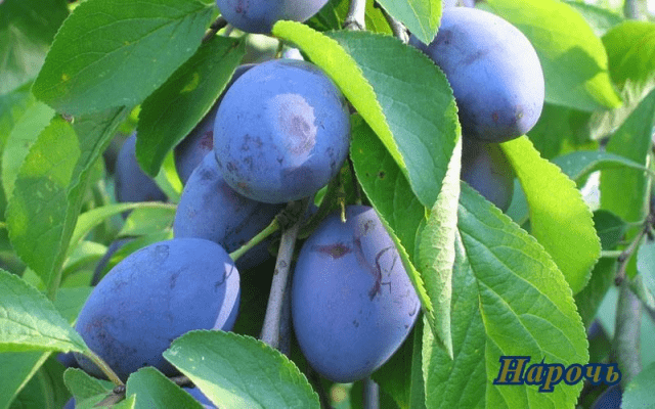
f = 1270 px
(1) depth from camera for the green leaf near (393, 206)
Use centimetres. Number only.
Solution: 32.3
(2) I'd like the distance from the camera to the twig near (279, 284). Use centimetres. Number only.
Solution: 33.1
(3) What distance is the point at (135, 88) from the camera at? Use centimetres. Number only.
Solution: 36.8
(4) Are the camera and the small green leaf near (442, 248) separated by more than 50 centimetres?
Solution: No
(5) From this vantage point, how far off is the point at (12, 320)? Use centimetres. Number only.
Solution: 29.6
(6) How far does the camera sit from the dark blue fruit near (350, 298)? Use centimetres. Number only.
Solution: 33.2
